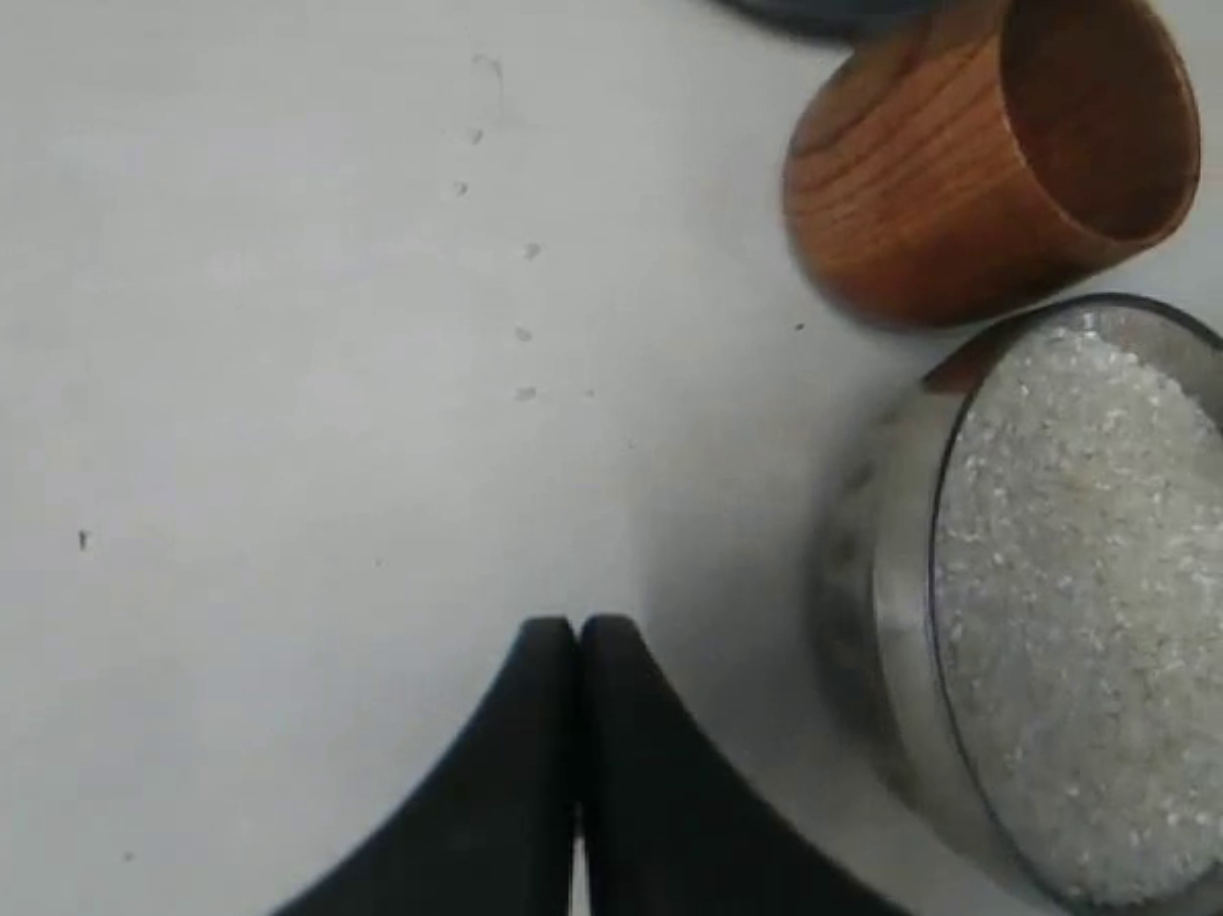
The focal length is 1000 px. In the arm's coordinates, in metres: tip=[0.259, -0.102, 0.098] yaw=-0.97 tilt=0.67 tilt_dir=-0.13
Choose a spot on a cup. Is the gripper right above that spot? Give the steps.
Cup: at (931, 185)
Spot straight below the gripper: (343, 632)
Gap right in the image ≈ 0.111 m
Gap up in the image ≈ 0.096 m
Image right, in the arm's axes = (cos(yaw), sin(yaw)) = (cos(-0.97), sin(-0.97)) = (0.565, -0.825)
Image up, in the arm's axes = (-sin(yaw), cos(yaw)) = (0.825, 0.565)
Move = gap right × image right + gap up × image up = 0.111 × (0.565, -0.825) + 0.096 × (0.825, 0.565) = (0.142, -0.037) m
Target = tip + move = (0.259, -0.102) + (0.142, -0.037) = (0.401, -0.139) m
Distance to move = √(0.142² + (-0.037)²) = 0.147 m
Lined up (within 0.02 m)? 0.147 ≥ 0.02, so no
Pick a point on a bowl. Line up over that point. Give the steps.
Bowl: at (866, 598)
Spot straight below the gripper: (343, 632)
Gap right in the image ≈ 0.097 m
Gap up in the image ≈ 0.007 m
Image right, in the arm's axes = (cos(yaw), sin(yaw)) = (cos(-0.97), sin(-0.97)) = (0.565, -0.825)
Image up, in the arm's axes = (-sin(yaw), cos(yaw)) = (0.825, 0.565)
Move = gap right × image right + gap up × image up = 0.097 × (0.565, -0.825) + 0.007 × (0.825, 0.565) = (0.061, -0.076) m
Target = tip + move = (0.259, -0.102) + (0.061, -0.076) = (0.320, -0.178) m
Distance to move = √(0.061² + (-0.076)²) = 0.097 m
Lined up before moving (within 0.02 m)? 0.097 ≥ 0.02, so no
